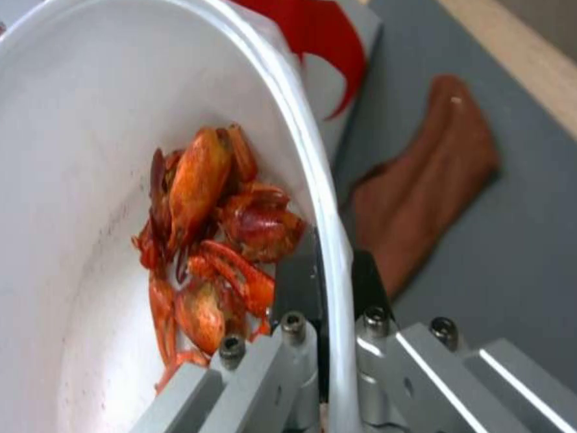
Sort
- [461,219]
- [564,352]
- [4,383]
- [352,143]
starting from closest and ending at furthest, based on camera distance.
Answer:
[4,383], [564,352], [461,219], [352,143]

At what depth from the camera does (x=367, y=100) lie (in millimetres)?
469

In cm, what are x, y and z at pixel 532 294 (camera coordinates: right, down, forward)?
(22.6, 5.4, 29.0)

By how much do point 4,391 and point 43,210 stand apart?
7.9 centimetres

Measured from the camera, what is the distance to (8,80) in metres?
0.15

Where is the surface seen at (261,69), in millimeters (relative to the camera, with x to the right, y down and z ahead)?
(-10, -43, 127)

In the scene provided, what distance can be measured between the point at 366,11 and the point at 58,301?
421mm

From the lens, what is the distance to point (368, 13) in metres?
0.44

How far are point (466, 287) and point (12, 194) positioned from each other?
0.38 m

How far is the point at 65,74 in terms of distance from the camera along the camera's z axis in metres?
0.17

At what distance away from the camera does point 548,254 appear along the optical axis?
28.4 cm

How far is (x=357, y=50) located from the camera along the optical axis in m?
0.44

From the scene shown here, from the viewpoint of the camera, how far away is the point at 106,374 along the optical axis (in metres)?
0.20

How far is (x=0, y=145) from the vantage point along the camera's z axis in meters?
0.17

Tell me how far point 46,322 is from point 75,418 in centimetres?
4.7

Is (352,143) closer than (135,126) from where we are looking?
No

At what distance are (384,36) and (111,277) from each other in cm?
42.1

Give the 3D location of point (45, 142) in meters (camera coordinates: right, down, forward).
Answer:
(-0.136, -0.031, 0.179)

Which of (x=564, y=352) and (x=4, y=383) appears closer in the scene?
(x=4, y=383)

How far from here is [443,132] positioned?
346mm

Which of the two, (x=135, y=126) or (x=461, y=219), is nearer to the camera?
(x=135, y=126)

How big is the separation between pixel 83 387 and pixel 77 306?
1.51 inches

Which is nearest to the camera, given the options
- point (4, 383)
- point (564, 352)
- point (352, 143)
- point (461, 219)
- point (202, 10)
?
point (202, 10)
